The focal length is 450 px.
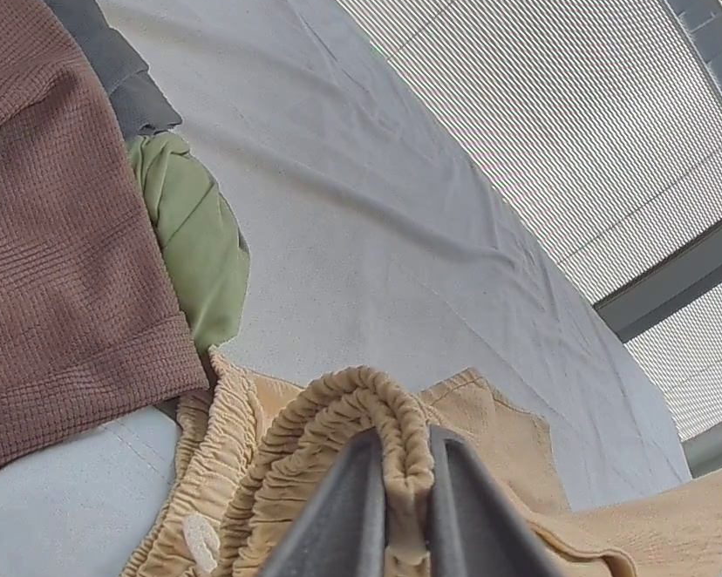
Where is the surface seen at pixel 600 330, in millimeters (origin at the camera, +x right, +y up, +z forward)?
(646, -134, 1145)

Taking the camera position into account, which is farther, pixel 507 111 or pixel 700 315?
pixel 700 315

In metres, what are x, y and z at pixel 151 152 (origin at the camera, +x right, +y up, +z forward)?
(-0.107, 0.065, 0.211)

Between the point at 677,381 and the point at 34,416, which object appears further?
the point at 677,381

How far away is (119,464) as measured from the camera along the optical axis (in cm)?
15.8

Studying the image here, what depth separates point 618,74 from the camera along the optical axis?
98.8 centimetres

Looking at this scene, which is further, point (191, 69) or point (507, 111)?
point (507, 111)

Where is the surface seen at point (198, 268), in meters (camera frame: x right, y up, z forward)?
(-0.078, 0.008, 0.212)

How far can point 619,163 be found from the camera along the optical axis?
1132 millimetres

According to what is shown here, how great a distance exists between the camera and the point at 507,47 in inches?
39.33

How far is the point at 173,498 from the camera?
0.158 meters

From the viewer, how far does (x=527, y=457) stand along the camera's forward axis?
429 mm

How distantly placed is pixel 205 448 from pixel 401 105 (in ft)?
2.602

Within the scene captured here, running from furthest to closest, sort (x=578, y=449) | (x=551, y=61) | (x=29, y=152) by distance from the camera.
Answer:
(x=551, y=61)
(x=578, y=449)
(x=29, y=152)

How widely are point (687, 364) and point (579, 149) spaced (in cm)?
91.4

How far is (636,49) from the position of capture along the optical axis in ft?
3.086

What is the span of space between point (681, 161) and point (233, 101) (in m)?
1.289

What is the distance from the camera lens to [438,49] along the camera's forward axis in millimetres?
1030

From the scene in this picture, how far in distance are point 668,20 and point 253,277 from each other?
124.0 centimetres

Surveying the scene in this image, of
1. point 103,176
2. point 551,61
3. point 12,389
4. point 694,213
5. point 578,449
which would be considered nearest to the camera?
point 12,389

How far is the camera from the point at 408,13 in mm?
986

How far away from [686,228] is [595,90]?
0.573 metres

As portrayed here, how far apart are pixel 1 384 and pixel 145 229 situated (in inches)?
3.50
